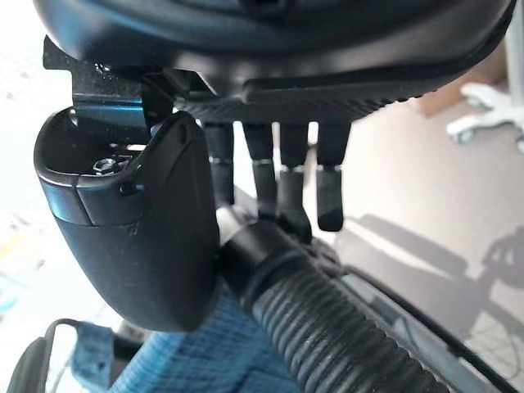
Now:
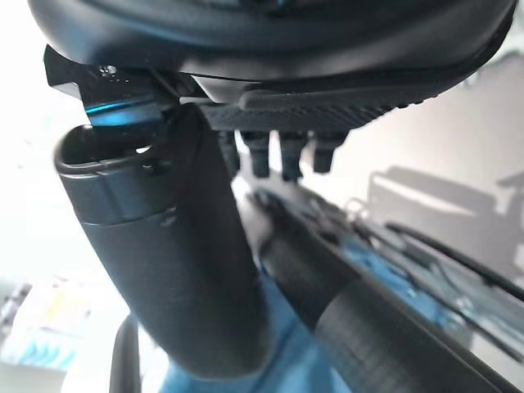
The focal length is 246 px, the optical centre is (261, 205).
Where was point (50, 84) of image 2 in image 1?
moved
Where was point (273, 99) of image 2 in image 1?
on the gripper
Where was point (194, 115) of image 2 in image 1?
on the gripper
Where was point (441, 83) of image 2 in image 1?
on the gripper
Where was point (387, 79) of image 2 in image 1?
on the gripper
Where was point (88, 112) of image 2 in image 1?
moved
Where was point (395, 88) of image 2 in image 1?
on the gripper
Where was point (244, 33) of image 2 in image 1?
on the gripper
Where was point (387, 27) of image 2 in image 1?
on the gripper
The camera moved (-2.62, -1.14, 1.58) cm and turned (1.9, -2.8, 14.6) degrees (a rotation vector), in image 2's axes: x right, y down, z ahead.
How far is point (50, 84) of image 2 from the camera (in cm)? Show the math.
Same point in image 1: it moved, so can't triangulate
Estimated depth ≈ 5.7 cm
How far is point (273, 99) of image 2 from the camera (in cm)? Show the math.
Same point in image 1: it moves with the camera, so can't triangulate
Estimated depth ≈ 6.8 cm
